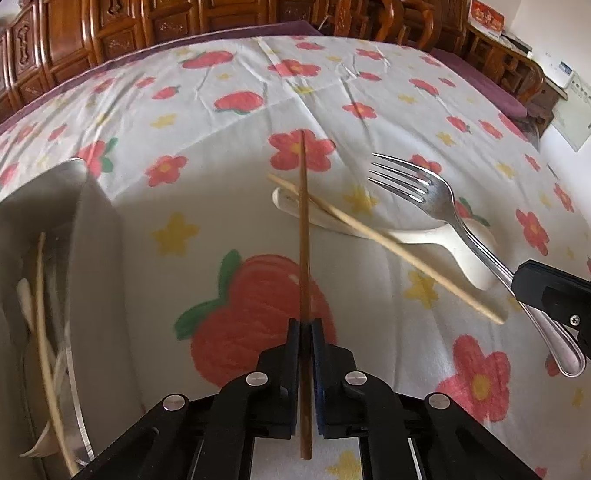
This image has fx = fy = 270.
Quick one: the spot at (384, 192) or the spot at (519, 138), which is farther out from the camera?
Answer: the spot at (519, 138)
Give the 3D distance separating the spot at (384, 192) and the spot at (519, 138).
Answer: roughly 346 millimeters
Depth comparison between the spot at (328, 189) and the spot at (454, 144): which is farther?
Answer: the spot at (454, 144)
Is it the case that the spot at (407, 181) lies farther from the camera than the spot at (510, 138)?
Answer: no
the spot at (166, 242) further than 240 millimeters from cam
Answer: no
